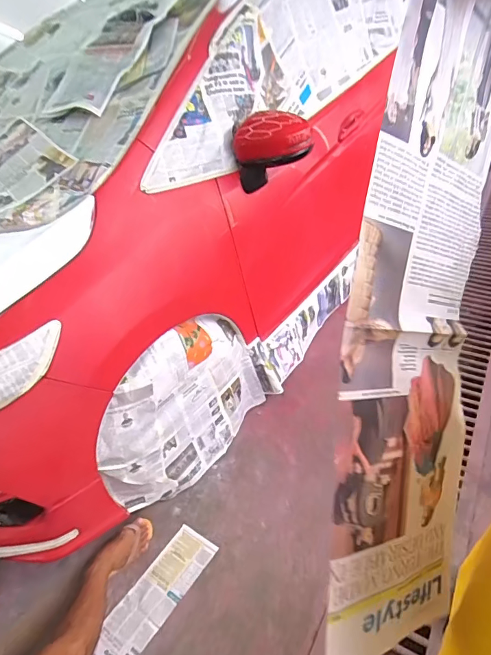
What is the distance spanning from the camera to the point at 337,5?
2217mm

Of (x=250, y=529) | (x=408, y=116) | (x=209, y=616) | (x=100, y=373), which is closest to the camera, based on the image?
(x=408, y=116)

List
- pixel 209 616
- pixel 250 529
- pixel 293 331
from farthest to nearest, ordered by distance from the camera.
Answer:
pixel 293 331, pixel 250 529, pixel 209 616

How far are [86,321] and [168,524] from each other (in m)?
0.76

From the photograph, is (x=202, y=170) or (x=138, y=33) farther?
(x=138, y=33)

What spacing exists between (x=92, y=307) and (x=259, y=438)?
810 millimetres

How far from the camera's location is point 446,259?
35.0 cm

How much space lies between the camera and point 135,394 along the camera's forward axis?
1.27m

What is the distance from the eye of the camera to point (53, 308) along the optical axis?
1419mm

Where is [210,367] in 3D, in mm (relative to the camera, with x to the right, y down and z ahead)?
(-121, 147, 1522)

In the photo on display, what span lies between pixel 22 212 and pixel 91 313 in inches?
14.55

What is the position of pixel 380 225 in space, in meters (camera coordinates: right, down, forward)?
(0.097, -0.072, 0.303)

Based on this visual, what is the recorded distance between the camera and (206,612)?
1.21 metres

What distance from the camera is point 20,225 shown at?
1242mm

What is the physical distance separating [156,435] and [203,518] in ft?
1.18

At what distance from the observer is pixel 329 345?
6.799ft

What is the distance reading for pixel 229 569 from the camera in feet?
4.30

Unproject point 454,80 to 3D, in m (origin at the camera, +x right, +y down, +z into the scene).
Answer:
(0.153, -0.179, 0.312)

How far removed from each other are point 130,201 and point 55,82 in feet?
2.82

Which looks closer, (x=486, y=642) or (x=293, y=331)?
(x=486, y=642)

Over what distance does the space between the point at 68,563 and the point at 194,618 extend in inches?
19.45

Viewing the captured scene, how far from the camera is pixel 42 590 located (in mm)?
1367
